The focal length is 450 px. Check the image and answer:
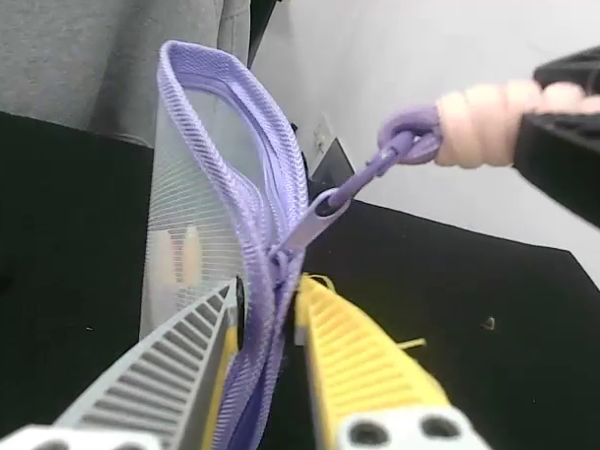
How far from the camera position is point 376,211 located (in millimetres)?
578

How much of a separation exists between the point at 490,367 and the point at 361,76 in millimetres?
1069

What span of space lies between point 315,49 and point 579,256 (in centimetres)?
111.6

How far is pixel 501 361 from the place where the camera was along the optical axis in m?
0.463

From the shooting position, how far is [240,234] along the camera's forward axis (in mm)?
136

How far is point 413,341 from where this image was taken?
16.75 inches

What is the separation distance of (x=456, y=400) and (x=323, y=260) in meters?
0.173

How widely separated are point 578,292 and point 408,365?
644 mm

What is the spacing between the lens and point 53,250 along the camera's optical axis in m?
0.331

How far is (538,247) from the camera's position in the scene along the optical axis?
26.47 inches

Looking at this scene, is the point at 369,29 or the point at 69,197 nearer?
the point at 69,197

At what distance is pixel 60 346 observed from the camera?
28.2 cm

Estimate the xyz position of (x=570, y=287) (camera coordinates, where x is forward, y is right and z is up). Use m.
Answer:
(0.628, 0.373, -0.085)

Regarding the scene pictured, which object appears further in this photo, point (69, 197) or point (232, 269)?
point (69, 197)

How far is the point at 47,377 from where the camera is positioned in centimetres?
26.6

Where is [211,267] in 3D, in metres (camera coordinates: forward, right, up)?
(0.154, -0.031, -0.015)

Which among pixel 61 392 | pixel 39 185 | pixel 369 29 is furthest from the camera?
pixel 369 29

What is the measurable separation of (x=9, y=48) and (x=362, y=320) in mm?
478

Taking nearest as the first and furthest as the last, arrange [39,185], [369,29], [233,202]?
1. [233,202]
2. [39,185]
3. [369,29]

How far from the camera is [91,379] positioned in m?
0.276

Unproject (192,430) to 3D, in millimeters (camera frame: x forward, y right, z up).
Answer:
(86, -21, -39)

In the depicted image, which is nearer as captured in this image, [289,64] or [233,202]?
[233,202]

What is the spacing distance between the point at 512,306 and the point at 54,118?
56.3 cm
